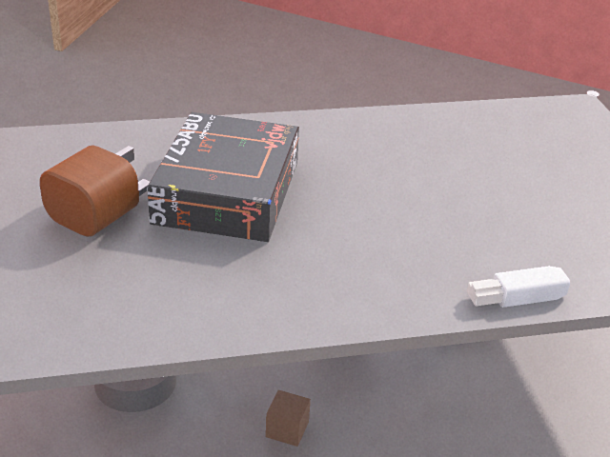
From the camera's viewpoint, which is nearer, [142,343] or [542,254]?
[142,343]

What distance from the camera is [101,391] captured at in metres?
0.576

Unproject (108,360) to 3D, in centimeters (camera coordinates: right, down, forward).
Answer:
(-9.3, 6.2, 43.1)

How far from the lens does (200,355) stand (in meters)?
0.436

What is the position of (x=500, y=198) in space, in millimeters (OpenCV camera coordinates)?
(120, -18, 557)

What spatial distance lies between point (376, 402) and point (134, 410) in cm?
15.5

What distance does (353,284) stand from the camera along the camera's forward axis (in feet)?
1.590

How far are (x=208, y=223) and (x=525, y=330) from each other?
18.1 cm

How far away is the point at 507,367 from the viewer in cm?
62.5

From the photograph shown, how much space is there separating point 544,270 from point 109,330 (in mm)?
227

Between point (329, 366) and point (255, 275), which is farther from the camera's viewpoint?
point (329, 366)

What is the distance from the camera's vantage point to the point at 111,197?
1.630ft

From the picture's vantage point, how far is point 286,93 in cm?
337.6

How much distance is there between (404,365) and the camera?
62.2 centimetres

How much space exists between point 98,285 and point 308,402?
16.1 cm

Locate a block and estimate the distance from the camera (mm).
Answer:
(287, 418), 551 mm

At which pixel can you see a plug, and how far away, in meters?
(520, 287), 0.469 meters

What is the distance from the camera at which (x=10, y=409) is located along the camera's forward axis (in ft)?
1.882

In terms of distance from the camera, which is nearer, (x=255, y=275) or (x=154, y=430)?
(x=255, y=275)
